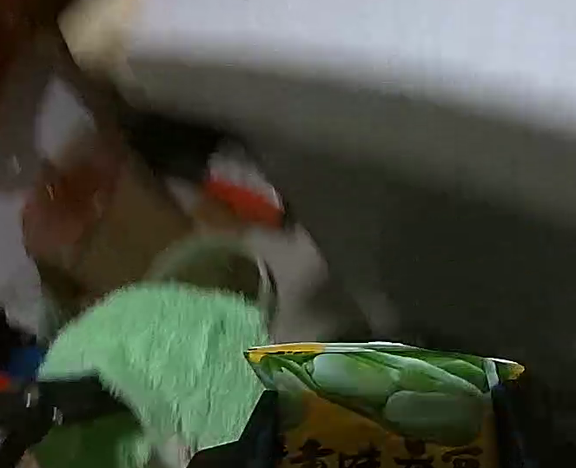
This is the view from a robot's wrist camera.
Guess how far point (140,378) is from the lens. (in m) 0.195 m
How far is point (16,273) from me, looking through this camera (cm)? 124.5 cm
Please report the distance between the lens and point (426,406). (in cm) 11.0 cm
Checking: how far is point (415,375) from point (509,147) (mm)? 85 mm
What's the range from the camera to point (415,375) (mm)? 114 mm
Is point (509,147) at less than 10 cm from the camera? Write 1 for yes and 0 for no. 0
